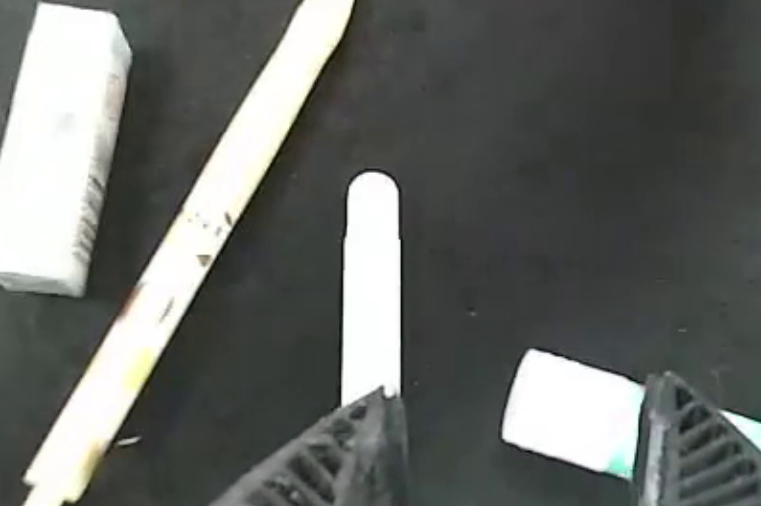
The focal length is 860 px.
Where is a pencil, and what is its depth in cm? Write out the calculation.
Pixel: (200, 259)
Opposite edges: (162, 242), (210, 269)
Size in pixels = √((210 − 162)² + (269 − 242)²) = 55 px
Real size ≈ 1.1 cm
Depth = focal length × real size / size in pixels = 860 × 1.1 / 55 = 17.2 cm
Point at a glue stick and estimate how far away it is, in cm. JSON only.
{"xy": [574, 411], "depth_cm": 18.1}
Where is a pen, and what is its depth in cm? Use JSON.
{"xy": [372, 286], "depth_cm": 19.2}
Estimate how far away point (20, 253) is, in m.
0.18
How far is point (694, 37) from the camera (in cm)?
22.8
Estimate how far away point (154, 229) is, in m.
0.20
